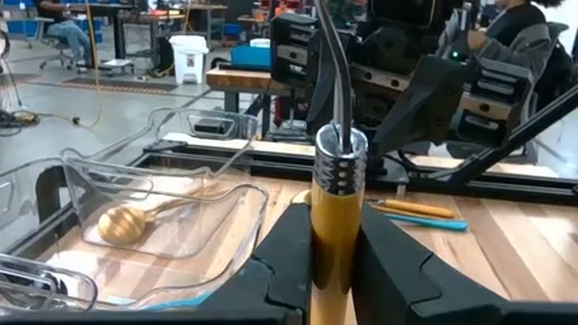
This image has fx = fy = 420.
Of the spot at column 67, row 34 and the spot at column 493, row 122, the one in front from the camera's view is the spot at column 493, row 122.
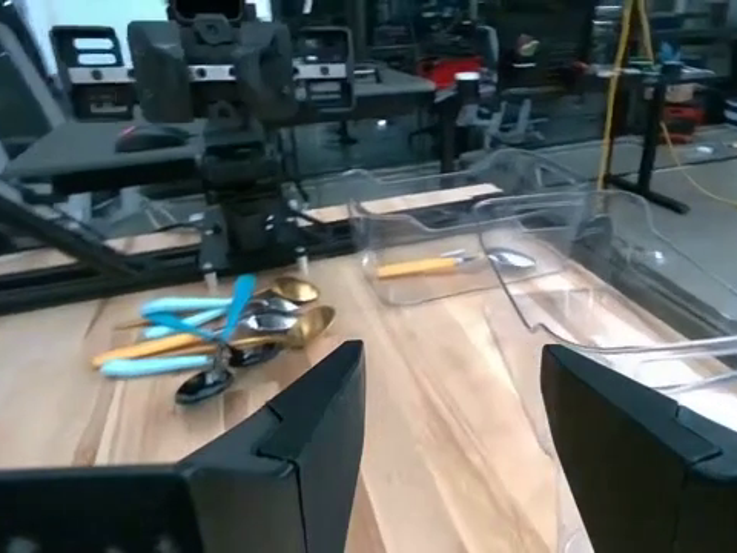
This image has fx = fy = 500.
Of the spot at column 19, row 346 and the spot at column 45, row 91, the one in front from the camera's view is the spot at column 19, row 346.
